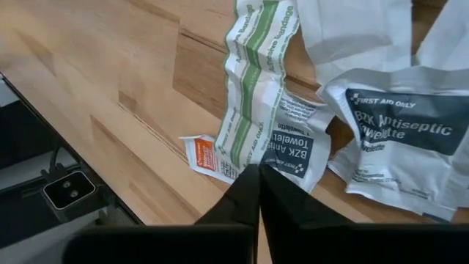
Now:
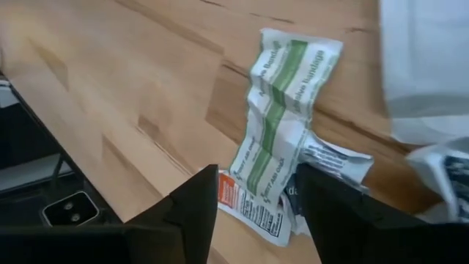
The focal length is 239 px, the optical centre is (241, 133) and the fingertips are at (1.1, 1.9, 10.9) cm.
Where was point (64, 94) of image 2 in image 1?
[52, 79]
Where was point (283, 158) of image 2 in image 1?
[261, 122]
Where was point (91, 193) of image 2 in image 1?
[88, 172]
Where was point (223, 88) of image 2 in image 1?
[183, 55]
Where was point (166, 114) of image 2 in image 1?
[141, 87]
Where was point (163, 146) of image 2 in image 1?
[141, 117]
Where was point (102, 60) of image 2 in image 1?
[81, 42]
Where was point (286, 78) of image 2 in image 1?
[259, 38]
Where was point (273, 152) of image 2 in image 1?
[252, 118]
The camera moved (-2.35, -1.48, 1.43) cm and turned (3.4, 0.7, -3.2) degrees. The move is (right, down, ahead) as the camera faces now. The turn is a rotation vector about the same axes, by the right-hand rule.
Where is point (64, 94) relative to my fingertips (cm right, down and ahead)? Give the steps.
Same point in image 1: (52, 79)
Lens distortion: small, but the point shifts too little to triangulate reliably
Depth by eye ≈ 26.6 cm
Right of the camera ≈ -20.0 cm
Down from the camera ≈ -4.4 cm
From the fingertips = (right, down, depth) - fingertips = (-20.0, -4.4, 26.6) - (1.1, 1.9, 10.9) = (-21.1, -6.3, 15.7) cm
Would the fingertips close on that exact spot? no
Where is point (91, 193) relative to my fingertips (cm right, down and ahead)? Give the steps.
Same point in image 1: (88, 172)
Lens distortion: small
Corrected for the turn = (88, 172) rotated by (-3.4, -0.7, 3.2) degrees = (80, 178)
Parallax in y = 178 - 193 = -15 px
Pixels from centre = 178 - 133 = 45 px
Depth = (focal length * move down - pixels from centre * move ahead) / parallax = (239 * (-1.48) - 45 * 1.43) / (-15) = (-353.72 - 64.35) / (-15) = -418.07 / (-15) = 27.9 cm
Right of the camera ≈ -17.7 cm
Down from the camera ≈ 7.2 cm
From the fingertips = (right, down, depth) - fingertips = (-17.7, 7.2, 27.9) - (1.1, 1.9, 10.9) = (-18.8, 5.3, 17.0) cm
Would the fingertips close on that exact spot? no
